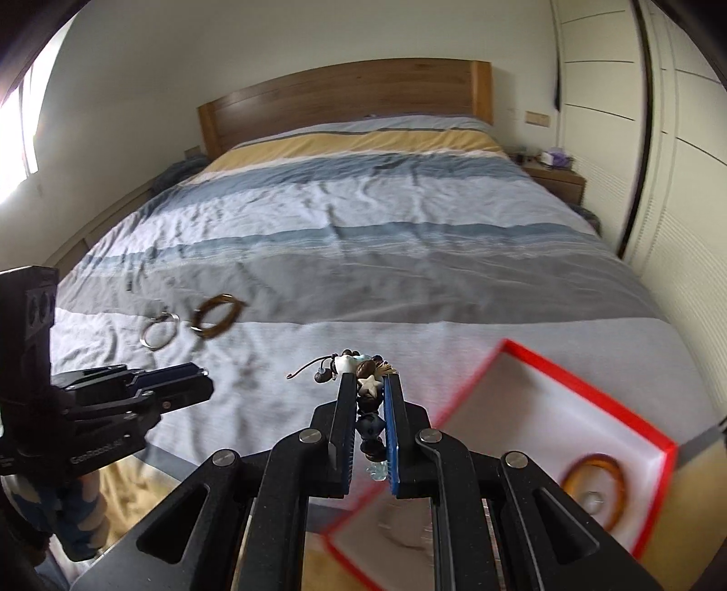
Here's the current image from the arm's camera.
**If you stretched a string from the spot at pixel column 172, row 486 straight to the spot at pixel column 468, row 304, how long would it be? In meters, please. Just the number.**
0.354

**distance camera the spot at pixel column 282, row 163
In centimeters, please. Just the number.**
102.6

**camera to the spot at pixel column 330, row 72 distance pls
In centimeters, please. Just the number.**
114.8

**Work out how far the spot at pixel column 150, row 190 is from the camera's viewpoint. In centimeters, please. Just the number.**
140.9

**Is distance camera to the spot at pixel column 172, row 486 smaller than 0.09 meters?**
no

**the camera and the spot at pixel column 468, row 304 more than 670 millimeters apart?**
no

